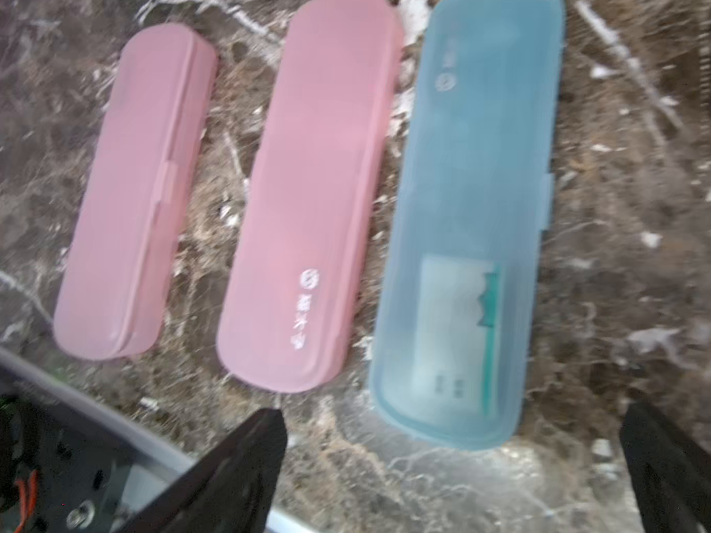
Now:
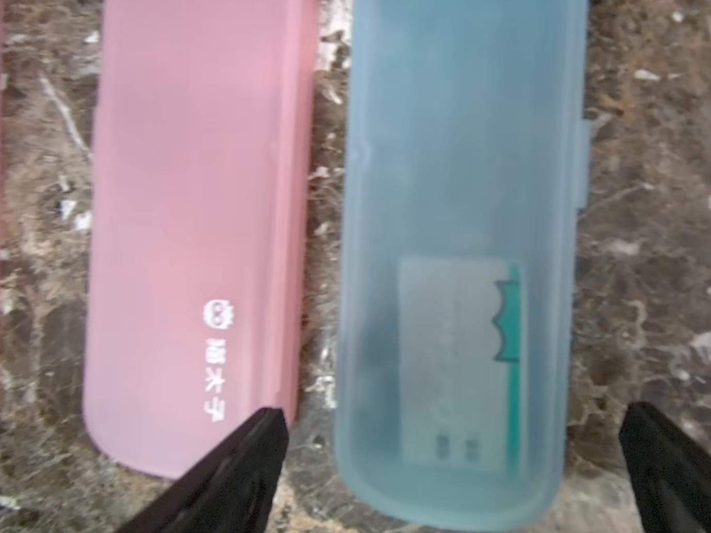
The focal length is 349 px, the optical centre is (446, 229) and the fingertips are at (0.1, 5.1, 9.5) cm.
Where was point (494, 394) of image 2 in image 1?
[475, 349]
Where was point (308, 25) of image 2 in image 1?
[385, 109]
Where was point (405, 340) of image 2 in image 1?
[422, 307]
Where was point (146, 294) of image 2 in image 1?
[268, 264]
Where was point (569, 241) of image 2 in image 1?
[534, 250]
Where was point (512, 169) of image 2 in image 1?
[500, 202]
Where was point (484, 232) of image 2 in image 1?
[480, 241]
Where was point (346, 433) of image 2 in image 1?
[378, 366]
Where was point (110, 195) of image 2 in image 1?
[257, 204]
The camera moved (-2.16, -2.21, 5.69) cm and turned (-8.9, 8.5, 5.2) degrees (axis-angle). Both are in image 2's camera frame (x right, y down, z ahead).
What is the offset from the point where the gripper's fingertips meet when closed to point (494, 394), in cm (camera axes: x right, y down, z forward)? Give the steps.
Same point in image 1: (475, 349)
Lens distortion: small
Corrected for the turn = (475, 349) rotated by (8.9, -8.5, -5.2) degrees = (431, 290)
Shift in y = 290 - 394 = -104 px
Pixels from centre = 290 - 229 = 61 px
Depth = (focal length * move down - pixels from centre * move ahead) / shift = (349 * (-2.21) - 61 * 5.69) / (-104) = (-771.29 - 347.09) / (-104) = -1118.38 / (-104) = 10.8 cm
Right of the camera: about 1.5 cm
Down from the camera: about 4.7 cm
From the fingertips = (right, down, depth) - fingertips = (1.5, 4.7, 10.8) - (0.1, 5.1, 9.5) = (1.4, -0.4, 1.3) cm
Would closing now pinch that exact spot? maybe
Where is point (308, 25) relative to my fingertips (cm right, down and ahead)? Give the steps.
Same point in image 1: (385, 109)
Lens distortion: small
Corrected for the turn = (385, 109) rotated by (8.9, -8.5, -5.2) degrees = (309, 47)
Shift in y = 47 - 25 = 22 px
Pixels from centre = 47 - 229 = -182 px
Depth = (focal length * move down - pixels from centre * move ahead) / shift = (349 * (-2.21) - (-182) * 5.69) / 22 = (-771.29 - (-1035.58)) / 22 = 264.29 / 22 = 12.0 cm
Right of the camera: about -4.7 cm
Down from the camera: about -6.6 cm
From the fingertips = (right, down, depth) - fingertips = (-4.7, -6.6, 12.0) - (0.1, 5.1, 9.5) = (-4.8, -11.7, 2.5) cm
Would closing now pinch that exact spot? no
